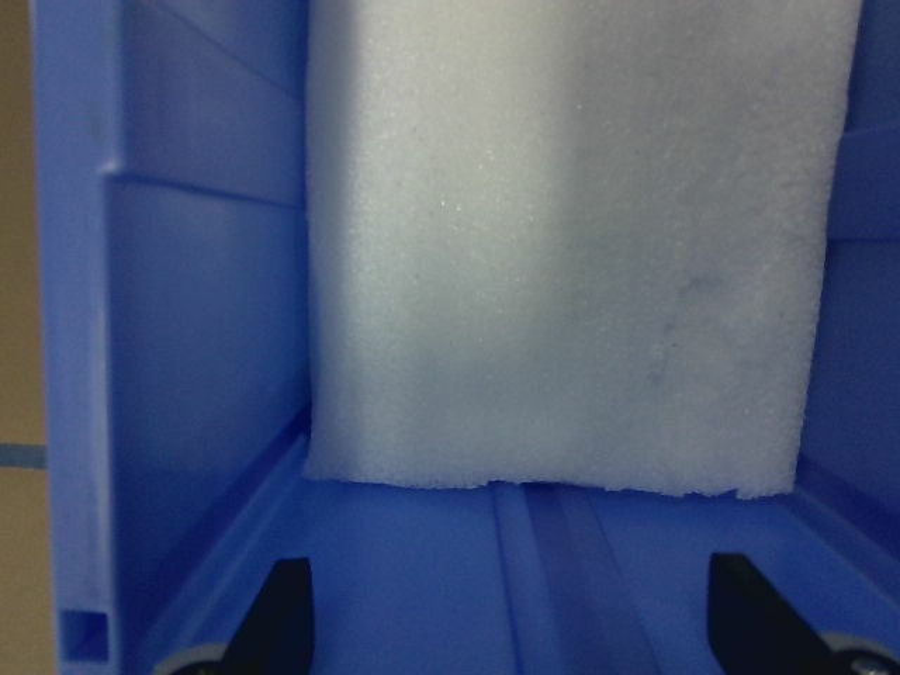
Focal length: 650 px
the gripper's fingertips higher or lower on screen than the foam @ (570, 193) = lower
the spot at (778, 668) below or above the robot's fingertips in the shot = below
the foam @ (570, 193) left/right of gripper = right
